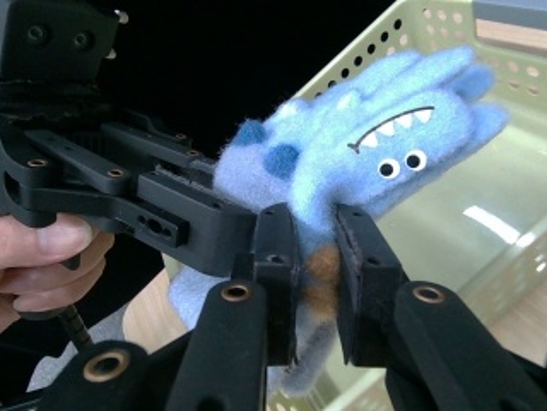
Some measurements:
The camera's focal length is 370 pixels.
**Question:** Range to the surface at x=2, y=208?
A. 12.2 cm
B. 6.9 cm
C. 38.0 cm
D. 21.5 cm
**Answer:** A

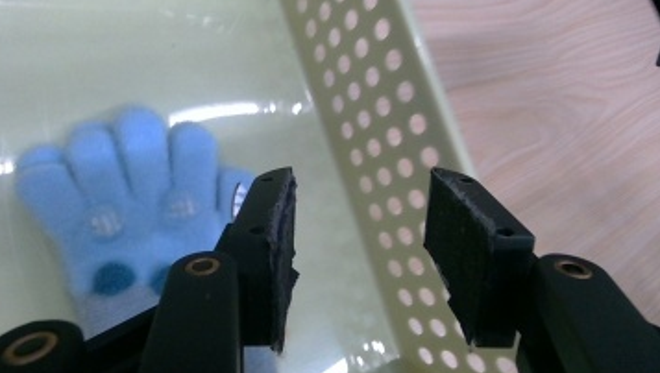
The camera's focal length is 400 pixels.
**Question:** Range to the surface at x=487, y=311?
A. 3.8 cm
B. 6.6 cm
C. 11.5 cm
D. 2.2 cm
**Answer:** B

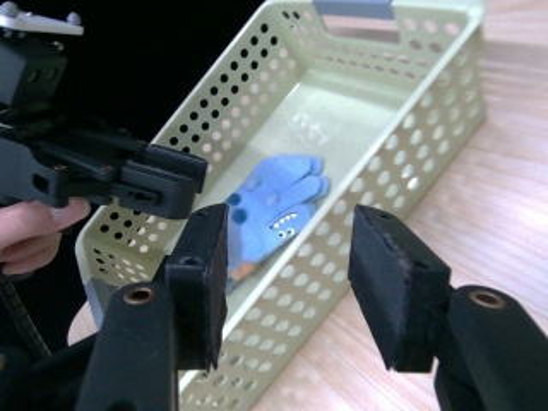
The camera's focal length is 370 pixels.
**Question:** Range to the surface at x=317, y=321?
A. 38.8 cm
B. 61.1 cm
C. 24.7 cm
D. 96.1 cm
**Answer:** C

